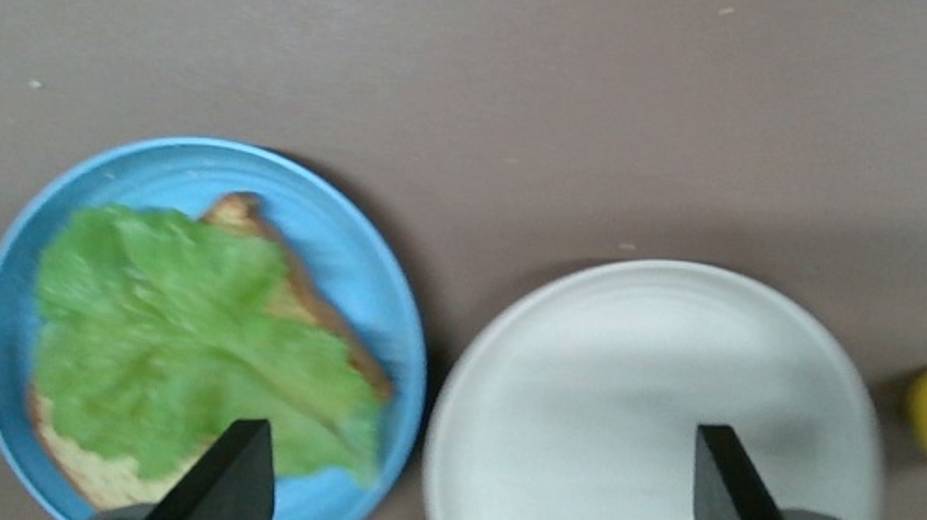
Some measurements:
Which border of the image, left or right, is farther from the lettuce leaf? right
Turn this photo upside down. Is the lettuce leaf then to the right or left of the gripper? right
